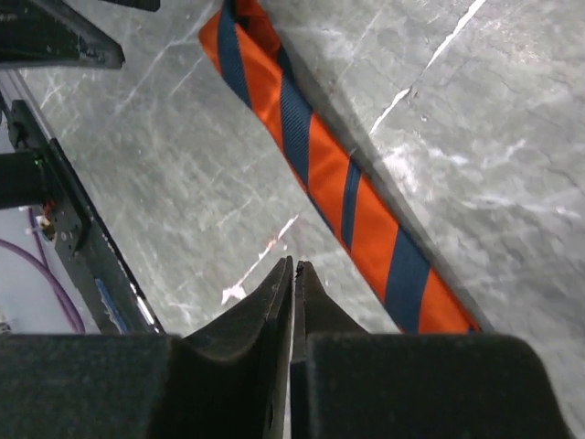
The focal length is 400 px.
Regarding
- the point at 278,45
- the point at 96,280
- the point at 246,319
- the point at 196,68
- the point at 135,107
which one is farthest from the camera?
the point at 96,280

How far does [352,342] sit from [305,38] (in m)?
0.212

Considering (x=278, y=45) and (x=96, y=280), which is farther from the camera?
(x=96, y=280)

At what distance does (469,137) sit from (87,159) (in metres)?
0.384

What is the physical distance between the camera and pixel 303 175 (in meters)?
0.216

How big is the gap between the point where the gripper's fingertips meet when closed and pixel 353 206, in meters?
0.066

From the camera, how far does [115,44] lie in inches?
7.37

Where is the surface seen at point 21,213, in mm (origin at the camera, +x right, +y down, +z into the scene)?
(-379, -8, 567)

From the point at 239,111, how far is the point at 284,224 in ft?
0.261

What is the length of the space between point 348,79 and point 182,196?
6.87 inches

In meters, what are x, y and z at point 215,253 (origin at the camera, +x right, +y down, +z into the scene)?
(-0.059, 0.026, 0.309)

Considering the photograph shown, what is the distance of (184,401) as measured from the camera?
37mm

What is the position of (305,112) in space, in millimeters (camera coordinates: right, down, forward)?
(7, -55, 204)

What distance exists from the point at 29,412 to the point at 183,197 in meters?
0.299

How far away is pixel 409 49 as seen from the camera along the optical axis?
17.9cm

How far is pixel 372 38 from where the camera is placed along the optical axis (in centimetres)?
19.0

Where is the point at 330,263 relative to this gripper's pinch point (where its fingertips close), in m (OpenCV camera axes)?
(0.022, 0.008, 0.087)

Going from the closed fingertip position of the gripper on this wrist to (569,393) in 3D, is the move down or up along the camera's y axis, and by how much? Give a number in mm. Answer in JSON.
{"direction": "down", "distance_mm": 57}

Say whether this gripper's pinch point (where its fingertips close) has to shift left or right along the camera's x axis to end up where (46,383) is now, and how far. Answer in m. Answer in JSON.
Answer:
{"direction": "left", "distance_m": 0.020}

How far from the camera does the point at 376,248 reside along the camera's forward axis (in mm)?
201

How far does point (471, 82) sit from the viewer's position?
0.542ft

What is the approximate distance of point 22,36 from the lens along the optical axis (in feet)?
0.593

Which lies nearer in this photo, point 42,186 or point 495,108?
point 495,108

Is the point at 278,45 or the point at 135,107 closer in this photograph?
the point at 278,45

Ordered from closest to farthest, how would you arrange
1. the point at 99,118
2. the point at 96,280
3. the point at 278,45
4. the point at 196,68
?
1. the point at 278,45
2. the point at 196,68
3. the point at 99,118
4. the point at 96,280

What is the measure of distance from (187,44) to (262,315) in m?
0.247

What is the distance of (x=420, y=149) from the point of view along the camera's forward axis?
18.6 cm
